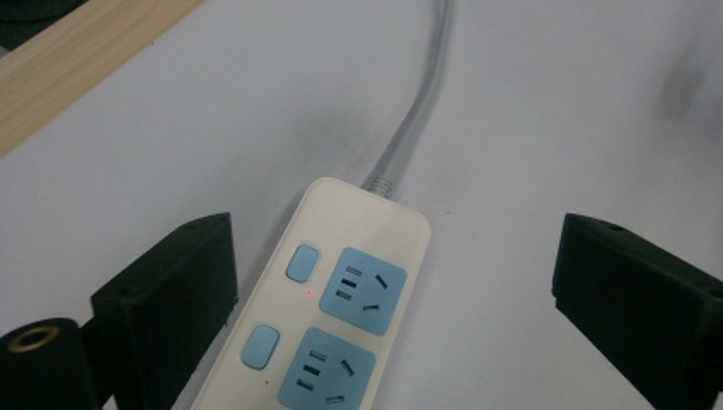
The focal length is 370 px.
If you measured straight from the surface at (439,91) to the surface at (299,53) with a ruler, what would you get? 4.2 in
Say the depth of the surface at (299,53). 10.7 in
From the camera, how far is the surface at (485,369)? 7.7 in
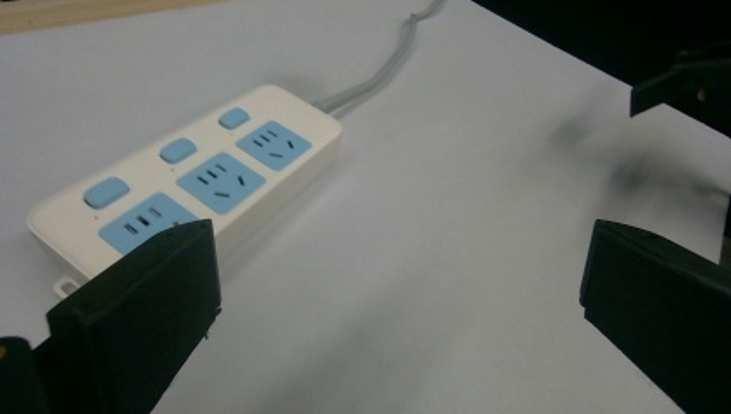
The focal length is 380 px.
If you measured straight from the surface at (712,97) to the surface at (693,195) with a ruler, what would you get? 4.4 in
Say the depth of the surface at (157,230). 6.8 in
From the camera, how far is the surface at (693,195)? 13.8 in
